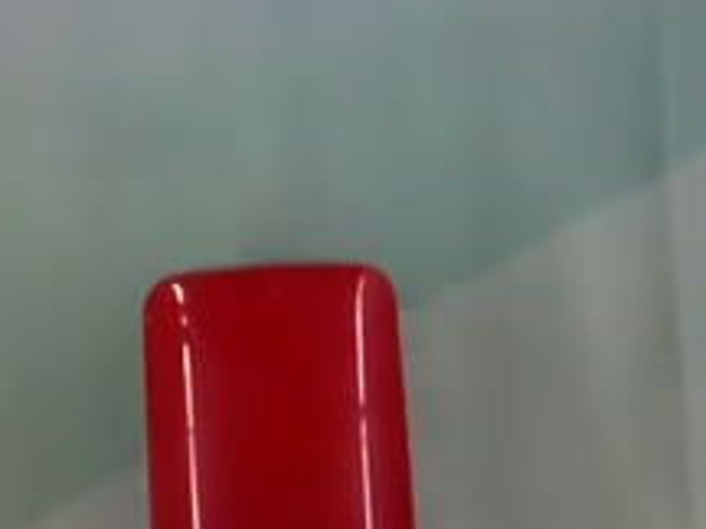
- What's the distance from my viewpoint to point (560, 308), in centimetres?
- 31.7 cm.
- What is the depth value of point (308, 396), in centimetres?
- 17.8 cm.
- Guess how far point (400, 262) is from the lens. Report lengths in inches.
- 12.4 in.
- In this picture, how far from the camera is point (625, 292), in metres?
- 0.317 m.
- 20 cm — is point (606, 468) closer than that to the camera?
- No.
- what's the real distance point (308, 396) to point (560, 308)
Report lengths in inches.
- 5.8 in.
